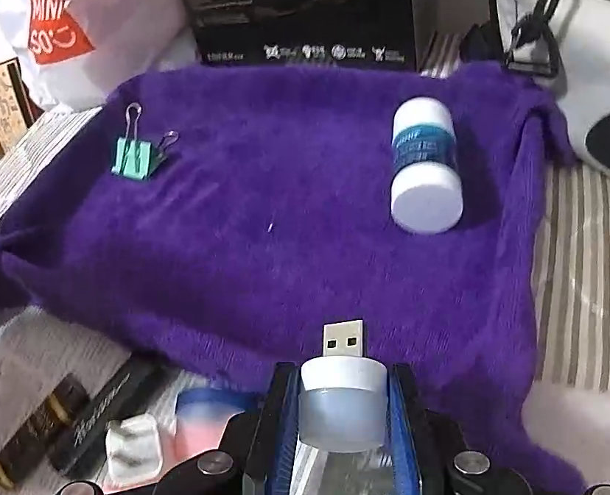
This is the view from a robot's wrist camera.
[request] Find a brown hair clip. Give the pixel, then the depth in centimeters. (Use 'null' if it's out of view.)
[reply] null
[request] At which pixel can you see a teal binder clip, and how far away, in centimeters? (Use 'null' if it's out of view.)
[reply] column 136, row 158, 31.3 centimeters
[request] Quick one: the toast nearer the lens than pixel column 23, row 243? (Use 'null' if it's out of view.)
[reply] null
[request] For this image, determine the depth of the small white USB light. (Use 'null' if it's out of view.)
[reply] Around 10.5 centimeters.
